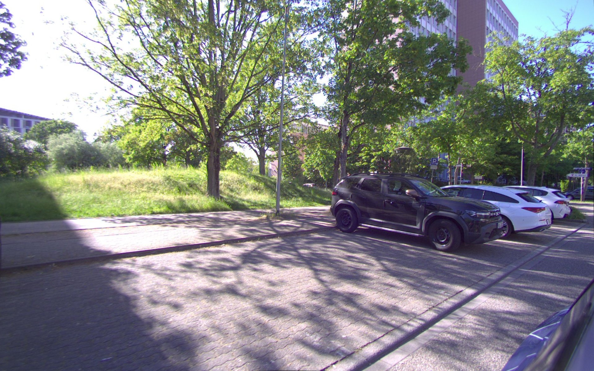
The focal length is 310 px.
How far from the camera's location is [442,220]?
6734mm

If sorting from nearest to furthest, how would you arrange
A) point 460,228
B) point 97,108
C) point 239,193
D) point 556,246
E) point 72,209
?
point 460,228 < point 556,246 < point 72,209 < point 97,108 < point 239,193

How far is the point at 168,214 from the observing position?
1110cm

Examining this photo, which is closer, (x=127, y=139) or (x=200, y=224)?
(x=200, y=224)

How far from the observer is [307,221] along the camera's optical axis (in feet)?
31.9

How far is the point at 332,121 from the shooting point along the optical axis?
16.2m

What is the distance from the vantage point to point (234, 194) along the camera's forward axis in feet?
55.2

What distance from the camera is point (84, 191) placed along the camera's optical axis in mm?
13012

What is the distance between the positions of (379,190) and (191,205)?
769 centimetres

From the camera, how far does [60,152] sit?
45145 mm

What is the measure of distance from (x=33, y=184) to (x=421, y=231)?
15550 mm

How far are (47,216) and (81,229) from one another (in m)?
3.05

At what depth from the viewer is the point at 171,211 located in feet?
38.0

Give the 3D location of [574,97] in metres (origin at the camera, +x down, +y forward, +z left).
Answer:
(-3.74, 14.16, -12.96)

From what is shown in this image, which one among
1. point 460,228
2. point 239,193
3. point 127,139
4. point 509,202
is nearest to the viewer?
point 460,228

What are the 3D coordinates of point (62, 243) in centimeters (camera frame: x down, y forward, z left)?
(111, 579, 434)

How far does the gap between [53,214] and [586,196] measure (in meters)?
42.8

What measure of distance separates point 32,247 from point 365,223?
279 inches

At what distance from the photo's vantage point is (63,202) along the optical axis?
1085 centimetres

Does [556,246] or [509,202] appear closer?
[556,246]

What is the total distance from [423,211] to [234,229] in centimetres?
456

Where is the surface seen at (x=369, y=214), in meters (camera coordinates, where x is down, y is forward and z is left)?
(0.83, 8.07, -2.01)
